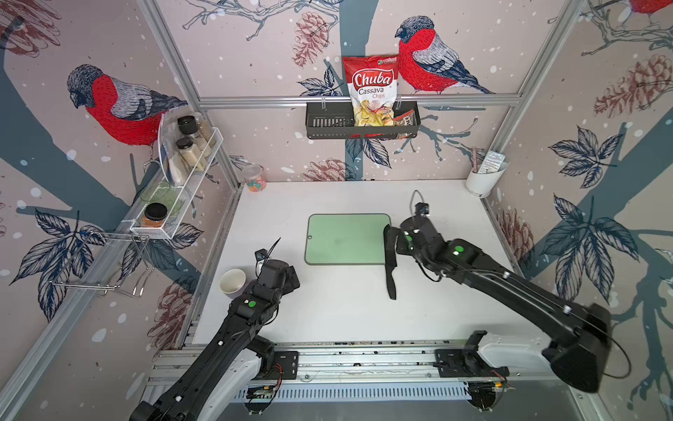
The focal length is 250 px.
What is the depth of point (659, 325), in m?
0.559
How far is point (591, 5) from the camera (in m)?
0.697
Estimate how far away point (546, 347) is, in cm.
48.4
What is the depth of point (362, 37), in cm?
82.5
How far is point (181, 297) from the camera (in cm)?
87.4
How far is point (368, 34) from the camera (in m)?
0.819
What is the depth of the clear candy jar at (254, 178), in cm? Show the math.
Edges: (251, 163), (257, 192)
True size ≈ 13.5 cm
Size in pixels = √((257 − 251)² + (192 − 163)²) = 30 px
Distance from the camera = focal length × true size / size in pixels = 250 × 13.5 / 30 = 112.5 cm
